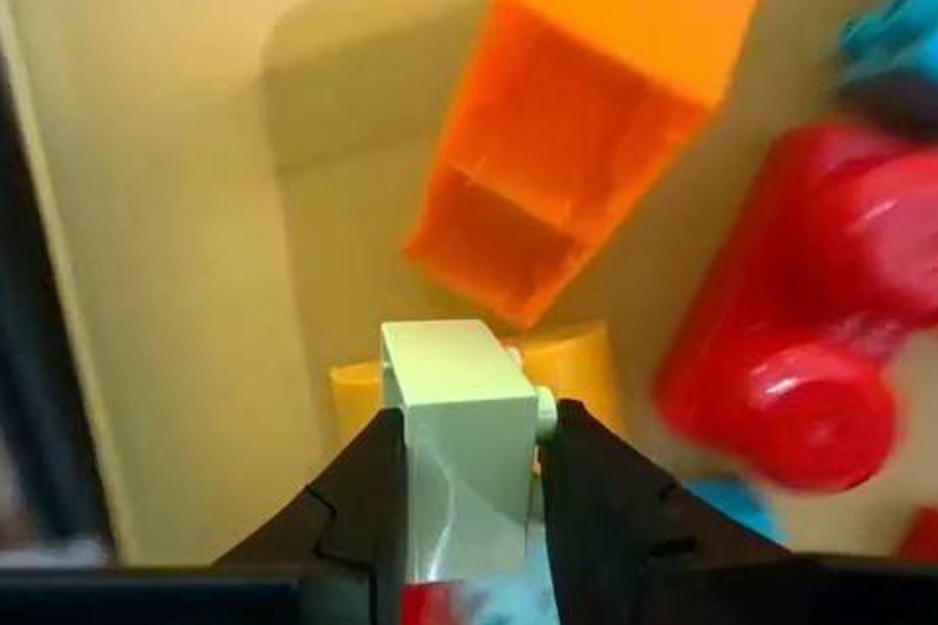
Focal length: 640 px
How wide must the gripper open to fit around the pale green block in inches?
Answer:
0.8 inches.
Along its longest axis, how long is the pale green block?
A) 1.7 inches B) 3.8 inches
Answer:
A
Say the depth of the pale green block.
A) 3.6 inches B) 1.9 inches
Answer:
A
